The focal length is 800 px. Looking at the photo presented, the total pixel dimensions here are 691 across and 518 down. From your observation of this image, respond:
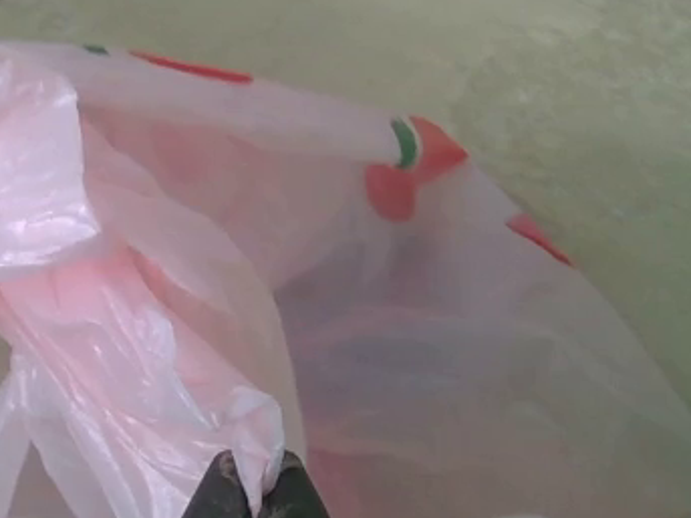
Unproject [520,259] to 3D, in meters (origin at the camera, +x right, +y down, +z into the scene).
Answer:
(0.070, 0.000, 0.333)

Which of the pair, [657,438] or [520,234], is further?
[520,234]

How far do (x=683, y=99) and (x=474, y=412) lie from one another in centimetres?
16.8

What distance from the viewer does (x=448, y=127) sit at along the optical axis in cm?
38.3

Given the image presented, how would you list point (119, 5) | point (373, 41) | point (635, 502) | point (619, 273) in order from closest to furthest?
1. point (635, 502)
2. point (619, 273)
3. point (373, 41)
4. point (119, 5)

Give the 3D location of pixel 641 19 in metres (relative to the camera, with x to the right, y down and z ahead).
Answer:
(0.137, -0.112, 0.383)

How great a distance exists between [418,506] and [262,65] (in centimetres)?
24.9

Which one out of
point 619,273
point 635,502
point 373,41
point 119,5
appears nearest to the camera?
point 635,502

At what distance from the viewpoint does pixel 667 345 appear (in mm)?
316

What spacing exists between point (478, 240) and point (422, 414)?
0.250 ft

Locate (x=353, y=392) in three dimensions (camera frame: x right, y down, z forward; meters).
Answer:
(0.002, 0.051, 0.310)

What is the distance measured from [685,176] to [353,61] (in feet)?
0.55

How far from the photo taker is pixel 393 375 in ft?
1.03

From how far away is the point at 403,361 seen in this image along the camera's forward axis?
31.5 centimetres

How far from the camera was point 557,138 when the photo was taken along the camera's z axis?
367 mm

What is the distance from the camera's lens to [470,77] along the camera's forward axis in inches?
15.50

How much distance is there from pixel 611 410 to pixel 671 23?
187mm

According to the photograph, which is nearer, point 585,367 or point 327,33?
point 585,367

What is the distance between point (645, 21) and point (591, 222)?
4.30 inches

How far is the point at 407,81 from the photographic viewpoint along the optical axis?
1.320ft

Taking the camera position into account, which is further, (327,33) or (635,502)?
(327,33)

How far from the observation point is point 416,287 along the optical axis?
327mm

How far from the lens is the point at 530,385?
1.019ft
